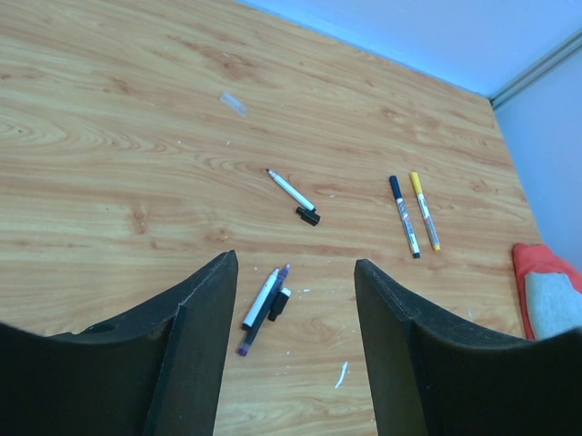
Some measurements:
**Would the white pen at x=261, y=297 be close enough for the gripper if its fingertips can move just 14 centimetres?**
no

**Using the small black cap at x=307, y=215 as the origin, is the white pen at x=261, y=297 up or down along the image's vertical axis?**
down

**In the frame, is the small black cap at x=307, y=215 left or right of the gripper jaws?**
right

